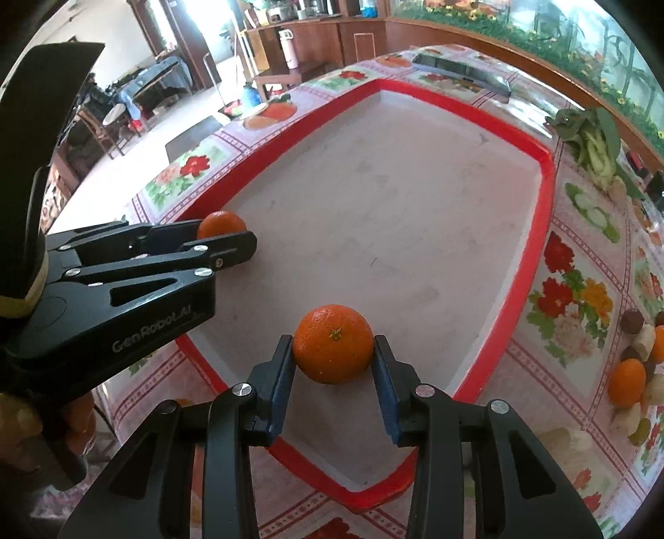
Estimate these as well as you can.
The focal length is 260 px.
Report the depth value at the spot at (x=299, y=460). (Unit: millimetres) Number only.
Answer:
93
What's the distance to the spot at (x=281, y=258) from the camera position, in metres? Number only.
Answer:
0.161
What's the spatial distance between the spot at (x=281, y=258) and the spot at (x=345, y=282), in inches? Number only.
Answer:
1.7
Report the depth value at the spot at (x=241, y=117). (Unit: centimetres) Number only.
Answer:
24.8
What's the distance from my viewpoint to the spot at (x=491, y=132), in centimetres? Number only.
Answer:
18.1
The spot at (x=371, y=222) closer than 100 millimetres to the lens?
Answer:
Nope.
